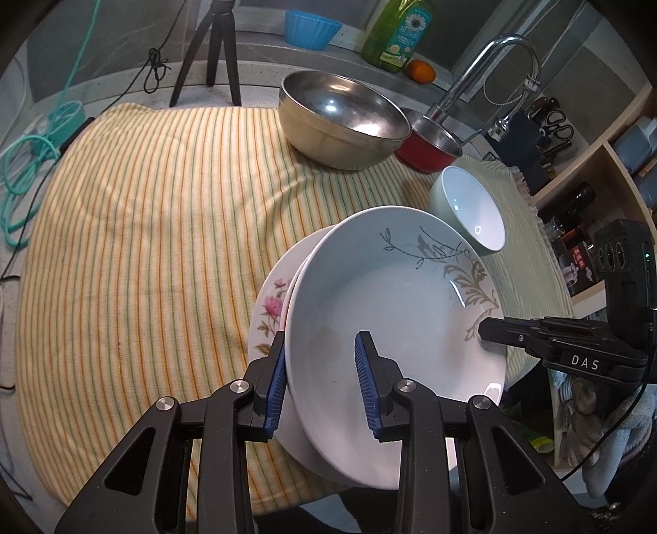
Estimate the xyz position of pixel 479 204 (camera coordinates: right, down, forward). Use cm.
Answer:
(19.5, -8.5, 26.6)

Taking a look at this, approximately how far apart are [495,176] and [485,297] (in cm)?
44.6

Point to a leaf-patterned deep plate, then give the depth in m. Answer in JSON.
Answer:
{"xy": [394, 296], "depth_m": 0.170}

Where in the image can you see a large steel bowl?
(343, 119)

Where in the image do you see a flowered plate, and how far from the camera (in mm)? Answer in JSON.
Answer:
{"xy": [273, 312], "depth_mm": 148}

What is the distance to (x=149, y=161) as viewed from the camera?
0.186 meters

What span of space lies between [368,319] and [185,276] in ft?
0.424

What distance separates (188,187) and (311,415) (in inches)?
7.80

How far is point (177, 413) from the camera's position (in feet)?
0.208

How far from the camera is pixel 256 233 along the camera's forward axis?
0.625 feet

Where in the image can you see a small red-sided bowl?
(431, 142)

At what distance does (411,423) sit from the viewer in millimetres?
62

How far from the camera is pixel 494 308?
171 mm

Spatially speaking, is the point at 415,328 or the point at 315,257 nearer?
the point at 315,257

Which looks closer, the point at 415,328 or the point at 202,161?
the point at 415,328

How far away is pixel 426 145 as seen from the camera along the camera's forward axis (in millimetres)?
268

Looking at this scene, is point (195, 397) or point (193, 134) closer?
point (195, 397)

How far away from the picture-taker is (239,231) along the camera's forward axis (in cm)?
18.8

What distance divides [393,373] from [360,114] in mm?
287

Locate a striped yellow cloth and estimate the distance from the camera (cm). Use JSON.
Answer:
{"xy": [144, 230], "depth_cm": 16.2}

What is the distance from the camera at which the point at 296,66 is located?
1.137 ft

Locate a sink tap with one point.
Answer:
(467,76)

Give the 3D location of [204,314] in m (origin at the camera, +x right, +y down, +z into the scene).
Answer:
(-0.081, 0.028, 0.155)
